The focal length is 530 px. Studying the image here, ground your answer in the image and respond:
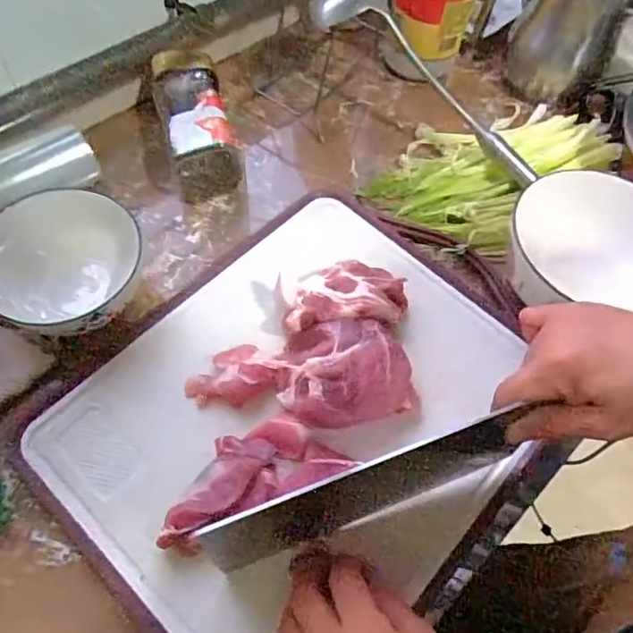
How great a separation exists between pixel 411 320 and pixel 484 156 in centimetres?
20.8

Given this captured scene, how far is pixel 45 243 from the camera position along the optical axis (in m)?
0.437

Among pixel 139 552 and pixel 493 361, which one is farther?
pixel 493 361

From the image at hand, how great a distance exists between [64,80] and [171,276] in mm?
195

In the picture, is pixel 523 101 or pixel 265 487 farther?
pixel 523 101

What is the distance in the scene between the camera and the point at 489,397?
437 millimetres

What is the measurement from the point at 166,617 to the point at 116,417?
0.475ft

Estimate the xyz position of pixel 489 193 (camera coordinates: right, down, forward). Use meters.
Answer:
(0.177, -0.125, 0.544)

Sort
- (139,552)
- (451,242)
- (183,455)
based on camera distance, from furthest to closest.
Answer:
(451,242), (183,455), (139,552)

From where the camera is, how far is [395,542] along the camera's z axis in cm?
38.4

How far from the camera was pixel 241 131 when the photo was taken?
581 mm

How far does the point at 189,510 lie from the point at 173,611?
6.3cm

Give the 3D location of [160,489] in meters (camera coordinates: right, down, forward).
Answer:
(-0.112, 0.124, 0.383)

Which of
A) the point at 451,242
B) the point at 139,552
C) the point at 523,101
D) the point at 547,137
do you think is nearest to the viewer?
the point at 139,552

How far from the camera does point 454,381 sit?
0.447 m

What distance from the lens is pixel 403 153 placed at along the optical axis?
0.580 metres

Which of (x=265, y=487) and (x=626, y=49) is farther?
(x=626, y=49)

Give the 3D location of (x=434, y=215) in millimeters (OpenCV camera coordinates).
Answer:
(117, -100, 526)

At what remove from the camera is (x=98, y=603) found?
360 millimetres

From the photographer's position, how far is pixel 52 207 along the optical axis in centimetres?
43.4

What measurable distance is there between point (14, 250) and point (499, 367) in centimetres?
40.8

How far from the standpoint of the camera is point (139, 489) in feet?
1.255

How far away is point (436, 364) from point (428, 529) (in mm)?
134
